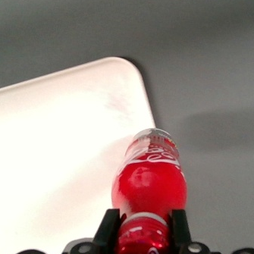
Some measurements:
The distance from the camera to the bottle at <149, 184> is 16 cm.
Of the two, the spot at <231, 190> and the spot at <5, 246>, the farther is the spot at <5, 246>.
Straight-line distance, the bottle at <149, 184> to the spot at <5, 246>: 37 cm.
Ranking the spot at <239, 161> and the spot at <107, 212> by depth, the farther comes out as the spot at <239, 161>.
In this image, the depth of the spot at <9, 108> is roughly 40 cm.
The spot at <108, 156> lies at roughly 40 cm from the camera.
